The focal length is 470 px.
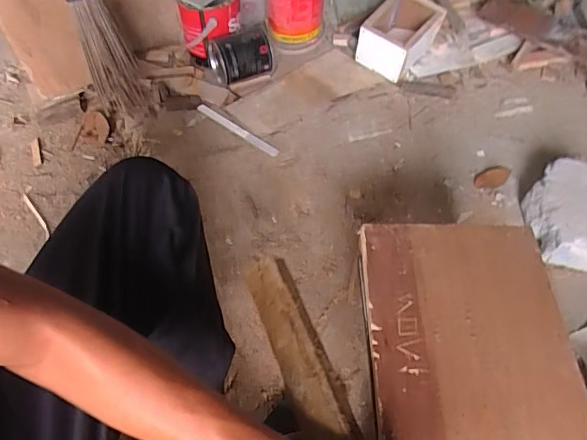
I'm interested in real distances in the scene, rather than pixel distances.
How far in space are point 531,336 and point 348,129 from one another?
636 millimetres

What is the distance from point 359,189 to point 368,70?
0.382 metres

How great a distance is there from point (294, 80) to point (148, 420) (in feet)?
3.113

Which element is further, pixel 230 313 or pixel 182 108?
pixel 182 108

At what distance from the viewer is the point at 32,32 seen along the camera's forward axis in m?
1.051

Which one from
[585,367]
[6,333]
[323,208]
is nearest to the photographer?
[6,333]

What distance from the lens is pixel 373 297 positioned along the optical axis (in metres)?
0.594

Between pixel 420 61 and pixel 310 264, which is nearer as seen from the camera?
pixel 310 264

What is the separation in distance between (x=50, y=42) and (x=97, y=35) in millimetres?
136

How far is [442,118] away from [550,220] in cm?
35.0

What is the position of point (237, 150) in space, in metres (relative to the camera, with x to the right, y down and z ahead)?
(-0.125, -0.151, 1.034)

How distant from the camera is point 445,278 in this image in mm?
607

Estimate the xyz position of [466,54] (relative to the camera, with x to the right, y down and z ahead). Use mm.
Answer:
(424, -409, 1242)

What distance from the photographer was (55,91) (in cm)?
115.8

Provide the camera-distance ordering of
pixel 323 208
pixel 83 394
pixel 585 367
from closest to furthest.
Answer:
pixel 83 394, pixel 585 367, pixel 323 208

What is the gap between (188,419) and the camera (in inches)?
14.43

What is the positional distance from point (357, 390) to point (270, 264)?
0.307m

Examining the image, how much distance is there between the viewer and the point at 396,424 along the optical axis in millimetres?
504

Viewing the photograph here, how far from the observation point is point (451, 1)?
1.307 metres

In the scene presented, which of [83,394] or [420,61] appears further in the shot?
[420,61]

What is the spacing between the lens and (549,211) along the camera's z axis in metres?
0.877

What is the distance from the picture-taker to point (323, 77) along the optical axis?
1172mm

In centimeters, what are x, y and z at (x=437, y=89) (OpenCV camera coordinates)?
(33.1, -30.2, 115.2)
